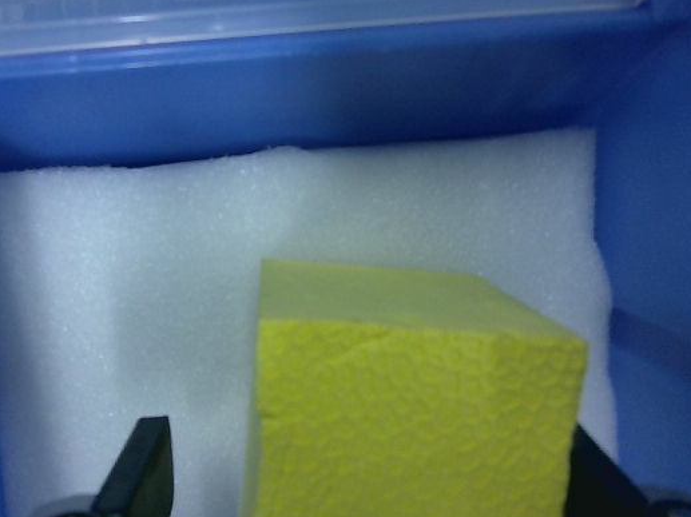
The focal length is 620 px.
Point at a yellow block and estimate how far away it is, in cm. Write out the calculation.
Position in the image: (419, 394)
Endpoints: (257, 393), (574, 417)
Apparent span = sqrt((574 - 257)^2 + (417 - 393)^2) = 318 px
Real span ≈ 5.7 cm
Distance = focal length * real span / apparent span = 620 * 5.7 / 318 = 11.1 cm
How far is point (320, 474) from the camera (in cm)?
11.2
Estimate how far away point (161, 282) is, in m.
0.172
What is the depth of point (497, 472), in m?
0.113
